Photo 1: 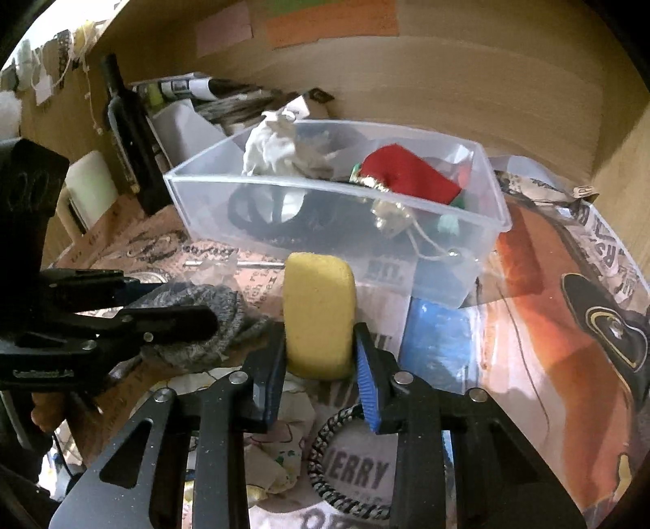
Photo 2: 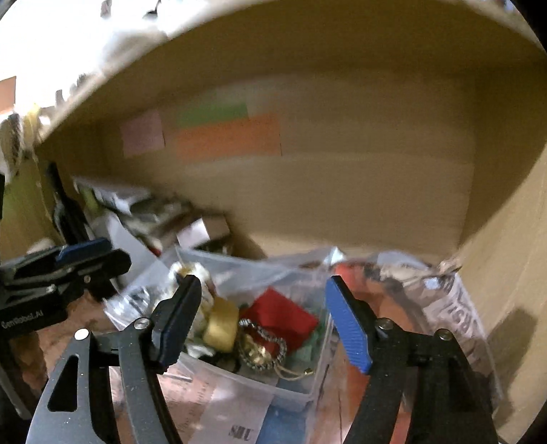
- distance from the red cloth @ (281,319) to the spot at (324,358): 0.080 meters
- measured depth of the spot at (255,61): 0.206 meters
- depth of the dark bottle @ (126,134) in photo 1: 0.240 meters
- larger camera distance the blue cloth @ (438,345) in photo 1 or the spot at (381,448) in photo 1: The blue cloth @ (438,345) in photo 1
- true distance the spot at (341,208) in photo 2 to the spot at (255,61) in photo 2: 0.243 meters
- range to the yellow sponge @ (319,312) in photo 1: 0.108 meters
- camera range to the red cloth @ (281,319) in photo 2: 0.236 meters
